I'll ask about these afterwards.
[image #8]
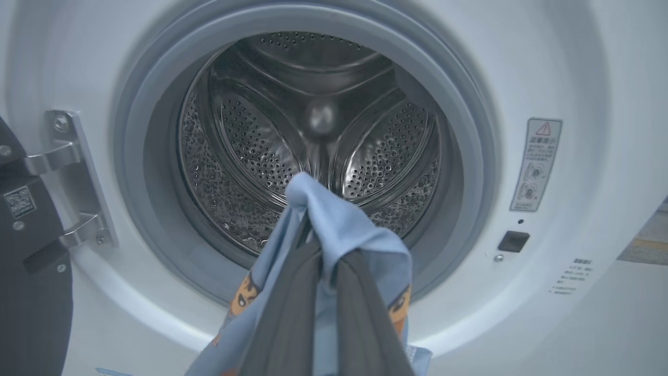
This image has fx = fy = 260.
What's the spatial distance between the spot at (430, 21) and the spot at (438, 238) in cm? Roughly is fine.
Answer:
It comes to 19 cm.
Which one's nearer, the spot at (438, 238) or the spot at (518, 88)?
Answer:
The spot at (518, 88).
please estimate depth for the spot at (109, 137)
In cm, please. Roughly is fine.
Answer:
I'd estimate 19 cm.
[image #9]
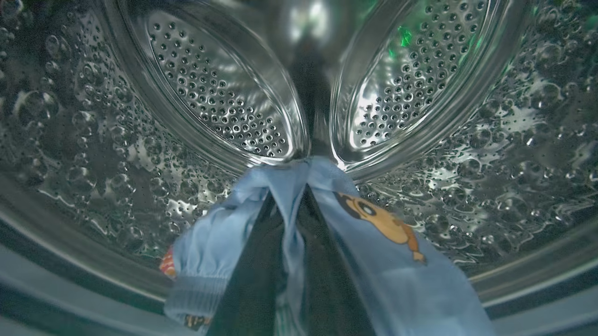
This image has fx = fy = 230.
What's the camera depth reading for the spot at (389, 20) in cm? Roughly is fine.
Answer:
Somewhere near 27 cm.
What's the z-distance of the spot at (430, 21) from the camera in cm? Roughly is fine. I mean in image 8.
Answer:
Somewhere near 16 cm.
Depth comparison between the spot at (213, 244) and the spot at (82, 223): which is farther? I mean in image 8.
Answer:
the spot at (213, 244)
